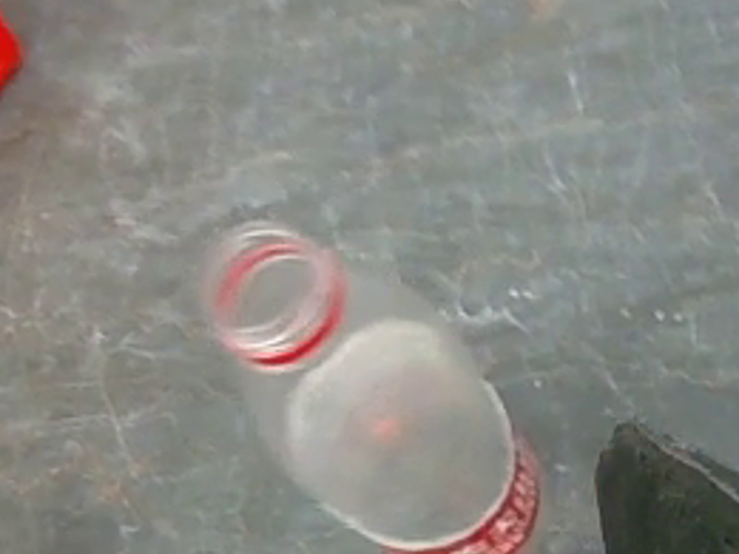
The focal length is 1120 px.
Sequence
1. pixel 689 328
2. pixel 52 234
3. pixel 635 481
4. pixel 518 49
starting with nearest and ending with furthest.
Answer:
1. pixel 635 481
2. pixel 689 328
3. pixel 518 49
4. pixel 52 234

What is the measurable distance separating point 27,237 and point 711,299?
0.35 m

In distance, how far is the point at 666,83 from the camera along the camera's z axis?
1.638 feet

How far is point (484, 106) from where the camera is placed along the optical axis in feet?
1.72

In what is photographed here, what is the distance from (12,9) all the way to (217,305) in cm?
47.9

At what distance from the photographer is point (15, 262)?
1.903 feet

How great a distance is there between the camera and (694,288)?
45.4 cm

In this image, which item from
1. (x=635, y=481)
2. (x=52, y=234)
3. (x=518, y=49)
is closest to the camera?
(x=635, y=481)

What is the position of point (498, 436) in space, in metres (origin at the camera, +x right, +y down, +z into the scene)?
(0.039, 0.049, 0.344)

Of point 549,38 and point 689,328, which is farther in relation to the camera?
point 549,38

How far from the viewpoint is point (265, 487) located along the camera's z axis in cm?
47.8

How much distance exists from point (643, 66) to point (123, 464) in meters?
0.30

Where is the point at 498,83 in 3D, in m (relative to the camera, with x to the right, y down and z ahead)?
(0.060, -0.090, 0.528)

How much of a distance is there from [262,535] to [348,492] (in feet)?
0.57

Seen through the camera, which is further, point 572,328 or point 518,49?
point 518,49

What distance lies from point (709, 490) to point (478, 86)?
0.43 metres

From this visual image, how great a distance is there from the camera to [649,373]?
445 millimetres

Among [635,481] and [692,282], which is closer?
[635,481]

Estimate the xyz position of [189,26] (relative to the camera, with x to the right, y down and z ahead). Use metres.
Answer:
(-0.100, -0.137, 0.611)

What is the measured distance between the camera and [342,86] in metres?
0.56

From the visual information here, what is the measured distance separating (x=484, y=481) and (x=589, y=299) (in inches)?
6.01

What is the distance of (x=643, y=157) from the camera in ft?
1.60

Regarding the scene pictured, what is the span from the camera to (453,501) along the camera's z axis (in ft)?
1.07
